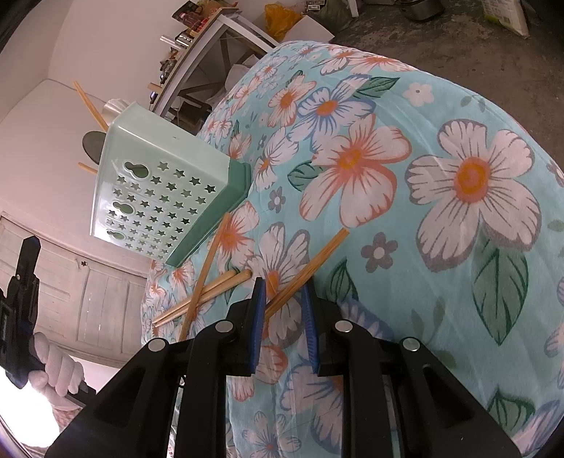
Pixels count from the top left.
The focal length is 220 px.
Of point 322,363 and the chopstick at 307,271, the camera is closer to point 322,363.
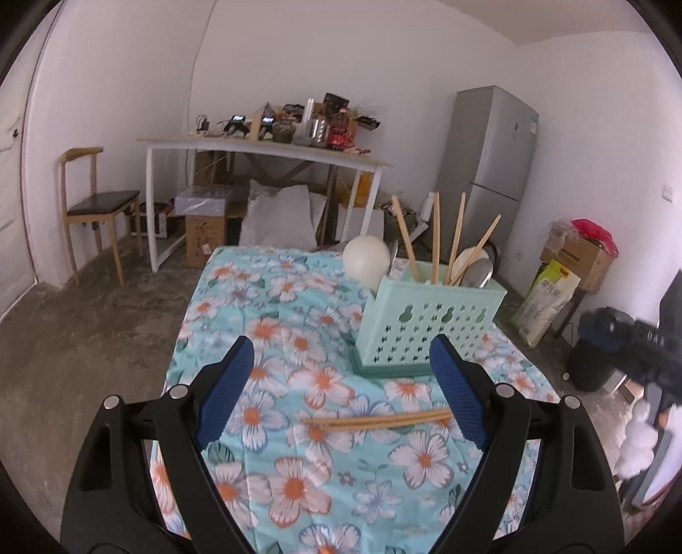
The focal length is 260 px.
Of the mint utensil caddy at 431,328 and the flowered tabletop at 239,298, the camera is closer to the mint utensil caddy.
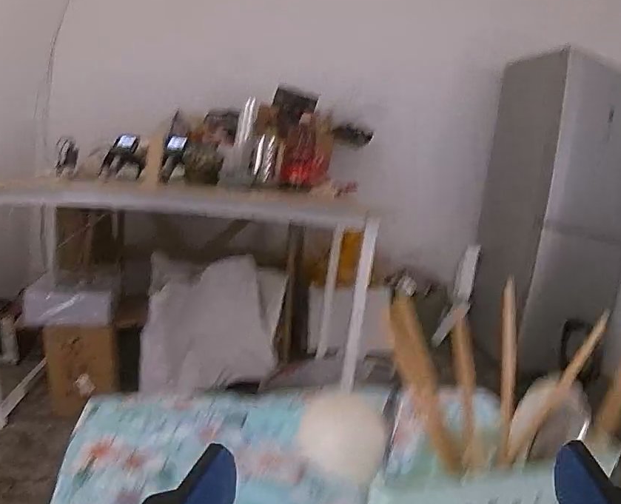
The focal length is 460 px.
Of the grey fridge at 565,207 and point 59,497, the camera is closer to point 59,497.
